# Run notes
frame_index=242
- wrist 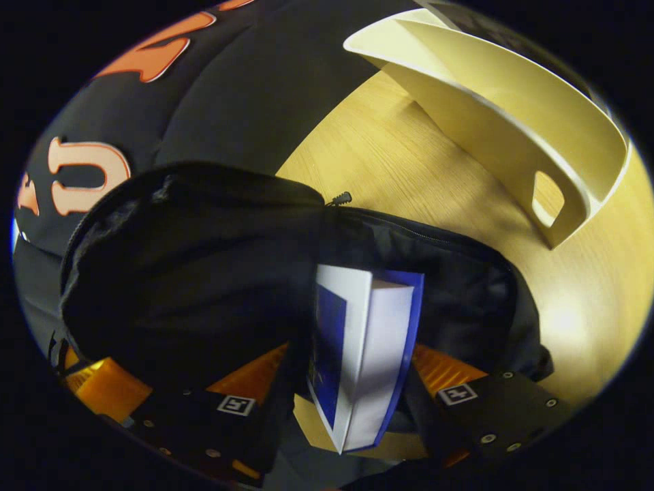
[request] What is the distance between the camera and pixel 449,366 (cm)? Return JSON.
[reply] {"result_cm": 8}
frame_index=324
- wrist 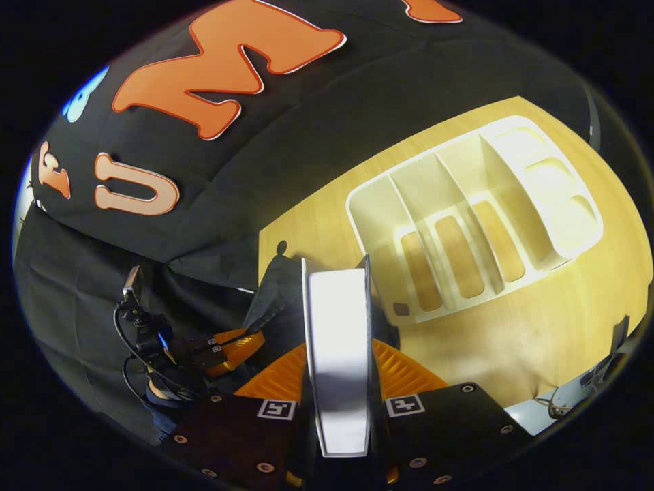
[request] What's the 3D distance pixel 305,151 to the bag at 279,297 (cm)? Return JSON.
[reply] {"result_cm": 41}
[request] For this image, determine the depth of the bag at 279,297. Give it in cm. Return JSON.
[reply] {"result_cm": 51}
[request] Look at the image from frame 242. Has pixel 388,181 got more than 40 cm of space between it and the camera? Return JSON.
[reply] {"result": false}
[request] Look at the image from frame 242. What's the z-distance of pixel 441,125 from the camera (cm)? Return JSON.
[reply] {"result_cm": 18}
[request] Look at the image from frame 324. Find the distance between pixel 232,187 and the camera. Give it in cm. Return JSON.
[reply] {"result_cm": 57}
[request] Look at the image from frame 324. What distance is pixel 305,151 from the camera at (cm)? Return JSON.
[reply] {"result_cm": 50}
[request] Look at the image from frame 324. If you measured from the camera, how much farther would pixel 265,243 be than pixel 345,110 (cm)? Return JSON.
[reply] {"result_cm": 43}
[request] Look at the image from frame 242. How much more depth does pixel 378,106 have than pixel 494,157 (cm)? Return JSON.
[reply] {"result_cm": 18}
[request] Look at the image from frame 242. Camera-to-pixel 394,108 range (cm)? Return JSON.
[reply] {"result_cm": 28}
